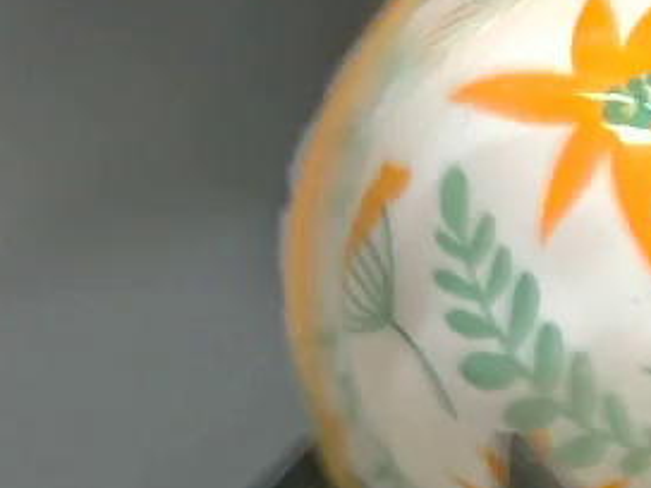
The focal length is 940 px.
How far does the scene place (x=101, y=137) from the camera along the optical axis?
0.184m

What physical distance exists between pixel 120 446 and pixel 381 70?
106mm

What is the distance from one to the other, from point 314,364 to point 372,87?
3.9 cm

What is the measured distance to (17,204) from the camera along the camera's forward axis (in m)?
0.184

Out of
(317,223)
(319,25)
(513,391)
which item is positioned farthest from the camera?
(319,25)

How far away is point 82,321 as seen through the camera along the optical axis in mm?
191

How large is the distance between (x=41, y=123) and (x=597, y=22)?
0.335ft

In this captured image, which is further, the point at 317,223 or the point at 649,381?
the point at 649,381

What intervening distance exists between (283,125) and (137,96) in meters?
0.028

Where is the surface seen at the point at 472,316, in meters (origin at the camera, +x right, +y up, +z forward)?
(0.027, -0.013, 0.168)

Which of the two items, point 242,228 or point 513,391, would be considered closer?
point 513,391

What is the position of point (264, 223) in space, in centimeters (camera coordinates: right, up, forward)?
(-1.2, 0.4, 19.5)

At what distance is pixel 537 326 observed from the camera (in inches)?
6.73

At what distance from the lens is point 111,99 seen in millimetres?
183

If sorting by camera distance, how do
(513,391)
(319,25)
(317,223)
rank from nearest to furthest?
(317,223) → (513,391) → (319,25)

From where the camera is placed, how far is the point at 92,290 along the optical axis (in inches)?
7.48

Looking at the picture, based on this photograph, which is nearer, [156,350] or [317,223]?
[317,223]

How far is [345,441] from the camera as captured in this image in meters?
0.129

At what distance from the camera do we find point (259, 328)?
0.199 m

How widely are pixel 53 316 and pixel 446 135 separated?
0.280 ft

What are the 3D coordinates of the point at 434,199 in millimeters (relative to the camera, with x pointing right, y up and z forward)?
(19, 8, 166)

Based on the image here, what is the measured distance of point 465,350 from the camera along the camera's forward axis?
0.544ft
